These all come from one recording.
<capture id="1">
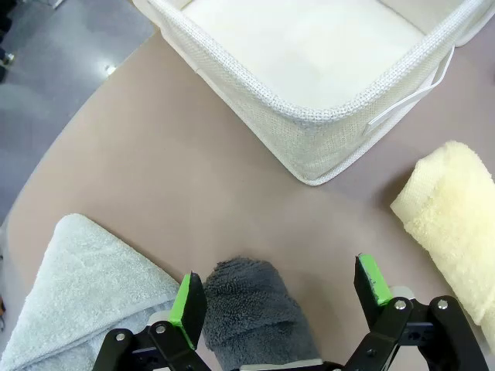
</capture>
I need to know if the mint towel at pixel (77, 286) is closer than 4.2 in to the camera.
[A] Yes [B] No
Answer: B
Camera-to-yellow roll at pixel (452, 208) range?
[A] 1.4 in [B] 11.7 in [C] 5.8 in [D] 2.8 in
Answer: C
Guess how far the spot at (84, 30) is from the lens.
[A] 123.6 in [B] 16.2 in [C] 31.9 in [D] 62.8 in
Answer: D
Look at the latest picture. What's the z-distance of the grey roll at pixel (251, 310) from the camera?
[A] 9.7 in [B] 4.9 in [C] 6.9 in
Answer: C
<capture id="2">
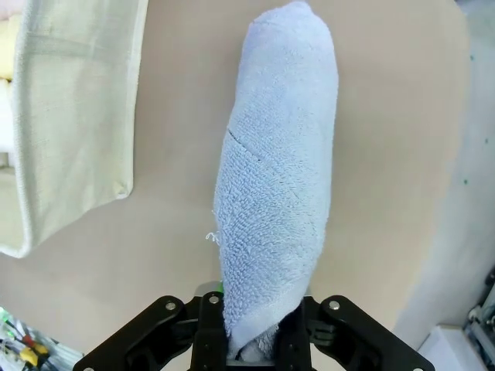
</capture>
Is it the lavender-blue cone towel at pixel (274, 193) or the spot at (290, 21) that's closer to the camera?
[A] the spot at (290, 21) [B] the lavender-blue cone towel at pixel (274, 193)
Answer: B
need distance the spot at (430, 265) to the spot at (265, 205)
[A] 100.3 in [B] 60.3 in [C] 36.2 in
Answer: B
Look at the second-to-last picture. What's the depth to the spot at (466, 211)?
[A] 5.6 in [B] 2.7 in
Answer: A
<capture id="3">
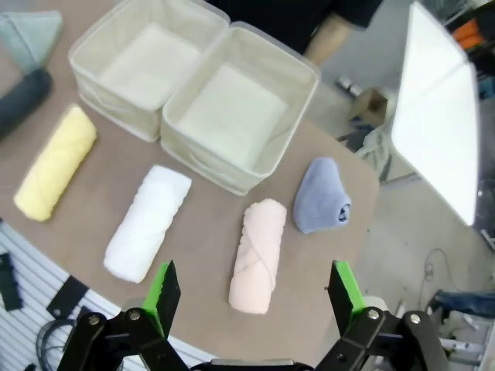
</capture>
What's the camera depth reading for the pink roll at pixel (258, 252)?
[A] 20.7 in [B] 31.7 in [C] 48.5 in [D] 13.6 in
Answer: A
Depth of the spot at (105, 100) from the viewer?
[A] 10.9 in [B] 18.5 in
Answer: B
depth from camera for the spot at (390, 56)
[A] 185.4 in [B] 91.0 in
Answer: B
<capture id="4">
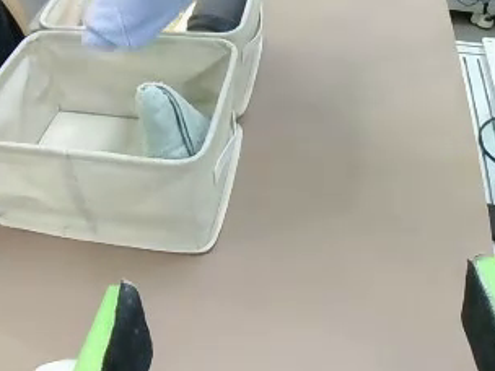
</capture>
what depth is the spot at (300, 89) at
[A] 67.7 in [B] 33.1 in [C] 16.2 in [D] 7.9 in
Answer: B
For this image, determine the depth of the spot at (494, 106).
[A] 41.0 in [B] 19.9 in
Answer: A
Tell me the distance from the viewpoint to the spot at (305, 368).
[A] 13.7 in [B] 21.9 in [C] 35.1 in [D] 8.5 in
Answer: B
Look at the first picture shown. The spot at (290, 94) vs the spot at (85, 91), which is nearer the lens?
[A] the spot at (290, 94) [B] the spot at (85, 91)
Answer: A
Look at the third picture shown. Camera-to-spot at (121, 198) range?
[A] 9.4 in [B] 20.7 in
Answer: B
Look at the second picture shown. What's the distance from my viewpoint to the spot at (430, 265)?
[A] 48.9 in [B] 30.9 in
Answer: A
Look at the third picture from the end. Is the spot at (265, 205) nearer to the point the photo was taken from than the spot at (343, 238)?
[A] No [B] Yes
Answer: B
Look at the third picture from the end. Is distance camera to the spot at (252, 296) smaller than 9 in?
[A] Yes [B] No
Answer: A
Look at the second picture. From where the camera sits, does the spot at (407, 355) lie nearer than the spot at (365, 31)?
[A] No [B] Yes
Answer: B
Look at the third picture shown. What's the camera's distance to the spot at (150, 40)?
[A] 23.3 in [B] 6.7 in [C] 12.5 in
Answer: A
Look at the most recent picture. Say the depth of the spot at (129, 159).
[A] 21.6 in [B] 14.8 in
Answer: A
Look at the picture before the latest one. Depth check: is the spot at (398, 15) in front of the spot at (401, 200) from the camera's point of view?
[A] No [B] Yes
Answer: A
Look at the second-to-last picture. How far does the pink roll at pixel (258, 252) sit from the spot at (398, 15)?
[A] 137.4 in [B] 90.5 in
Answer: A
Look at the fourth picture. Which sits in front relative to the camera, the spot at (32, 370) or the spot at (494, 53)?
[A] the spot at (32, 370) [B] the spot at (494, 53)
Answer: A
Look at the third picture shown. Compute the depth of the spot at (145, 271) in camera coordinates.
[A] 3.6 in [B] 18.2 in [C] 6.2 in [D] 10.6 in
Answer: B
